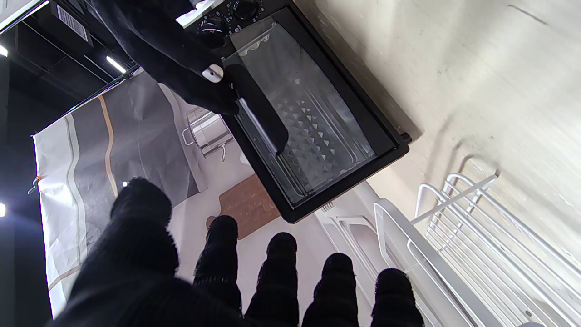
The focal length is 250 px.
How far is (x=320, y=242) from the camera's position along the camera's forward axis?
63.8 cm

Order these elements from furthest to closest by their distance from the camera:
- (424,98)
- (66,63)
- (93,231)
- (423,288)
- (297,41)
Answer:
(66,63) → (93,231) → (423,288) → (297,41) → (424,98)

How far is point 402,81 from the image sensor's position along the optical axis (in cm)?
29.3

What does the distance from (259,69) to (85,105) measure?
3.674 feet

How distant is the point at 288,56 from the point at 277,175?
173mm

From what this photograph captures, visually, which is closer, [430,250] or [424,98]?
[430,250]

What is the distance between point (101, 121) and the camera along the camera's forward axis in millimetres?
1034

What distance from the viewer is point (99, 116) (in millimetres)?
1045

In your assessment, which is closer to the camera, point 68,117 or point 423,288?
point 423,288

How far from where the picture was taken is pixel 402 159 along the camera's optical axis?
0.411 meters

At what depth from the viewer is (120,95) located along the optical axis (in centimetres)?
105.1

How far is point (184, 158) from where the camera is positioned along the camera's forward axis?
786 mm

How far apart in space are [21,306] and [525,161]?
2988mm

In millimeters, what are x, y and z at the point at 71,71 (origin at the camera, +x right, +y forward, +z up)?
(-2867, 3407, 1346)

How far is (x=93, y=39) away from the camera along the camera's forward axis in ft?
11.907

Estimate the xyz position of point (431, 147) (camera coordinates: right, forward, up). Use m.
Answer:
(0.197, 0.316, 0.027)

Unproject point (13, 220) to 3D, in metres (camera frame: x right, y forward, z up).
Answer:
(-2.261, 2.075, -0.444)

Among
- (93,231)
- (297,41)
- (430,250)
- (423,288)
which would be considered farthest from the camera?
(93,231)

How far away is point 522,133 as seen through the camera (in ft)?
0.607

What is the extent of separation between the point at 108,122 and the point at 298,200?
3.409 feet

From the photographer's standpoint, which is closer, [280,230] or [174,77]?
[174,77]

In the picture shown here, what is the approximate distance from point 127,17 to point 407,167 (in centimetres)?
41.4

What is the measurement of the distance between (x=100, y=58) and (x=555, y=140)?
16.123 ft
